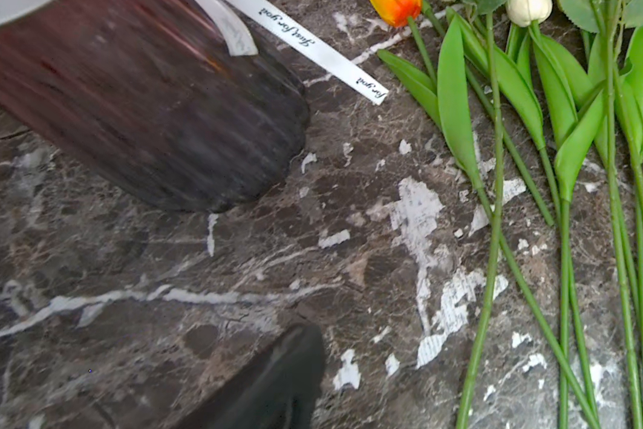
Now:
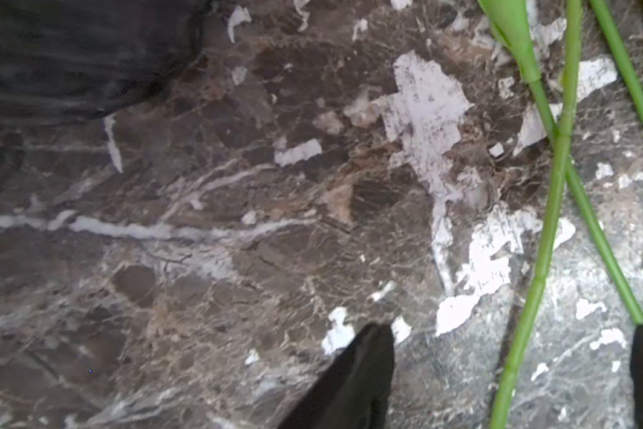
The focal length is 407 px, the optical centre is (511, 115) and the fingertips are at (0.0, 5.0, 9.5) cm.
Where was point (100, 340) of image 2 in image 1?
[160, 390]
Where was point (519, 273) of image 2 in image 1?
[473, 315]
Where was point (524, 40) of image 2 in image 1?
[474, 167]
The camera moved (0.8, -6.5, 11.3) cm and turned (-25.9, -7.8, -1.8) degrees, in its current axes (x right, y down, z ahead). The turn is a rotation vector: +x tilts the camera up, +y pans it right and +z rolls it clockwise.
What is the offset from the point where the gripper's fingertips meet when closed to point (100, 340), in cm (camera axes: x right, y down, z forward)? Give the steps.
Match in image 1: (160, 390)
Lens distortion: small
Without the rotation = (160, 390) rotated by (25.9, 7.8, 1.8) degrees = (286, 153)
Disparity in y = 153 - 340 = -187 px
Pixels from centre = 153 - 115 = 38 px
Depth = (focal length * move down - pixels from centre * move ahead) / disparity = (407 * (-6.5) - 38 * 11.3) / (-187) = (-2645.5 - 429.4) / (-187) = -3074.9 / (-187) = 16.4 cm
Right of the camera ≈ -16.6 cm
Down from the camera ≈ 8.5 cm
Offset = (right, down, depth) - fingertips = (-16.6, 8.5, 16.4) - (0.0, 5.0, 9.5) = (-16.6, 3.5, 6.9) cm
Would closing now pinch that exact spot? no
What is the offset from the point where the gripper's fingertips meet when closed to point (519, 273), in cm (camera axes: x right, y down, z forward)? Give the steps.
Match in image 1: (473, 315)
Lens distortion: small
Without the rotation = (473, 315) rotated by (25.9, 7.8, 1.8) degrees = (528, 116)
Disparity in y = 116 - 273 = -157 px
Pixels from centre = 116 - 115 = 1 px
Depth = (focal length * move down - pixels from centre * move ahead) / disparity = (407 * (-6.5) - 1 * 11.3) / (-157) = (-2645.5 - 11.3) / (-157) = -2656.8 / (-157) = 16.9 cm
Right of the camera ≈ 0.3 cm
Down from the camera ≈ 6.1 cm
Offset = (right, down, depth) - fingertips = (0.3, 6.1, 16.9) - (0.0, 5.0, 9.5) = (0.3, 1.1, 7.4) cm
Would closing now pinch that exact spot? no
